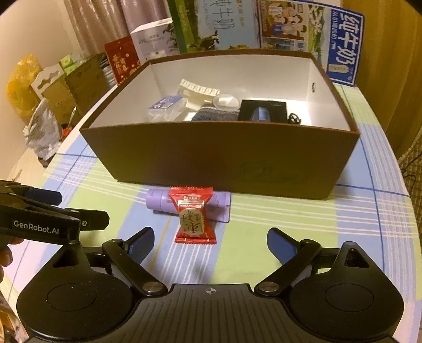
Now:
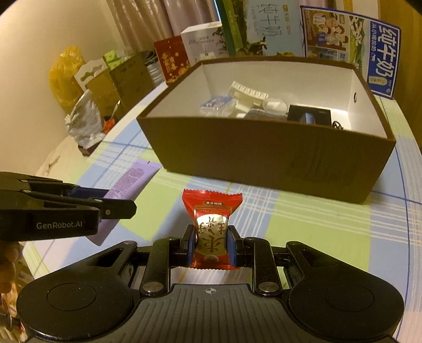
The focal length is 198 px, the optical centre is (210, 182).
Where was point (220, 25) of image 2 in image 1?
[171, 22]
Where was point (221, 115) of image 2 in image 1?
[170, 116]
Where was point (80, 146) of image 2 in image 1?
[39, 157]
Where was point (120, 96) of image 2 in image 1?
[76, 102]
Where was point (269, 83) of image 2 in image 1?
[220, 78]
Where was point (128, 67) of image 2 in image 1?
[84, 71]
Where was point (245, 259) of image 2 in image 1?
moved
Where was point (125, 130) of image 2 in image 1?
[77, 140]
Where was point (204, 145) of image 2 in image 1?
[148, 153]
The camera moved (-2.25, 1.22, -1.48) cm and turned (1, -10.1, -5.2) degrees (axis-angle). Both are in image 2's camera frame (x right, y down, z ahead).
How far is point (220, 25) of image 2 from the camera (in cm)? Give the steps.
In image 1: (171, 22)
Lens distortion: too large to triangulate
Depth ≈ 40.4 cm
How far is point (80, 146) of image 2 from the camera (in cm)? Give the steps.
In image 1: (39, 157)
Lens distortion: too large to triangulate
Depth ≈ 100.7 cm
